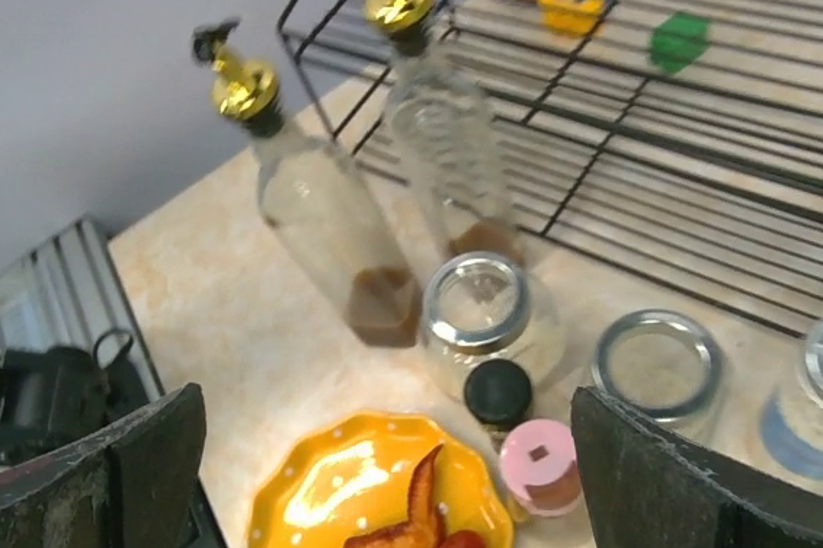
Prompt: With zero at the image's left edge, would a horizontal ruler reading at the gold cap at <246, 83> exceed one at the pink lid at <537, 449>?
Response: no

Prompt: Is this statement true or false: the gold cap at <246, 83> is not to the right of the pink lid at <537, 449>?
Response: true

